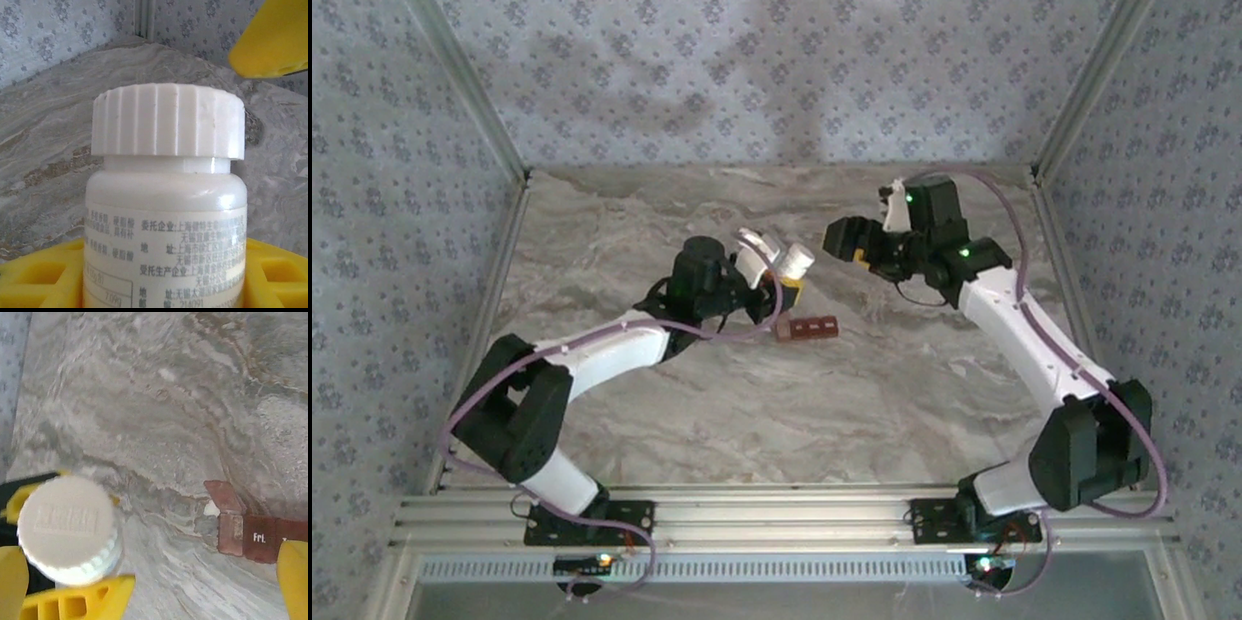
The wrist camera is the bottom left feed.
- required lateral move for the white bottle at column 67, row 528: left
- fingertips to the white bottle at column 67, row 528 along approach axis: 3.3 centimeters
